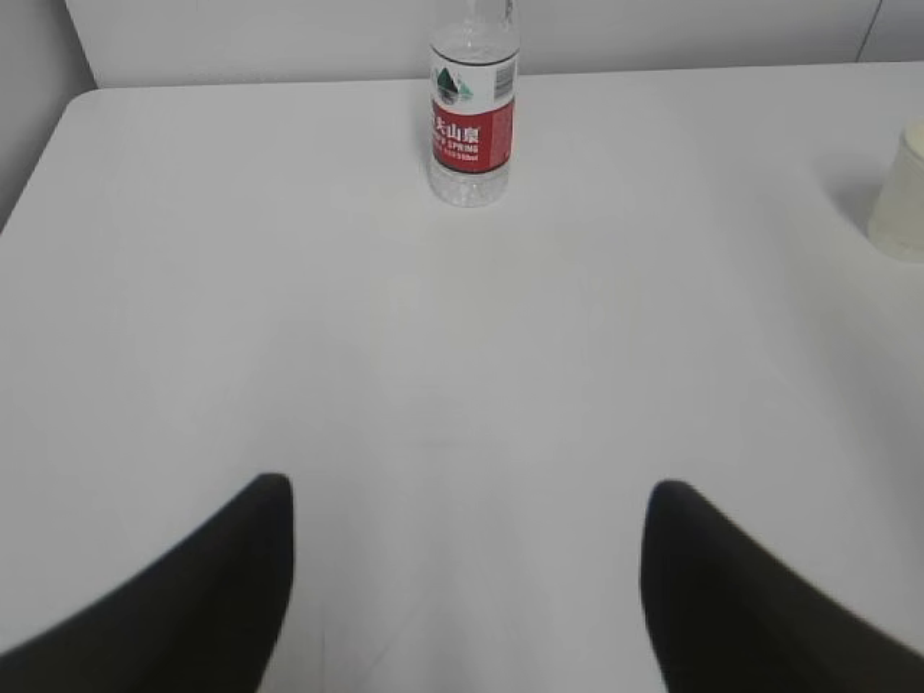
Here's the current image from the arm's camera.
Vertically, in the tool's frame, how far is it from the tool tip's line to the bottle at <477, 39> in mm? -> 78 mm up.
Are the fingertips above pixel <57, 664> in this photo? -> Yes.
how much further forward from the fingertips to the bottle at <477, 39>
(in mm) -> About 398 mm.
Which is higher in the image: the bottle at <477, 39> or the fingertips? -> The bottle at <477, 39>.
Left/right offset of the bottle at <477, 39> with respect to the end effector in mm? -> 5 mm to the right.
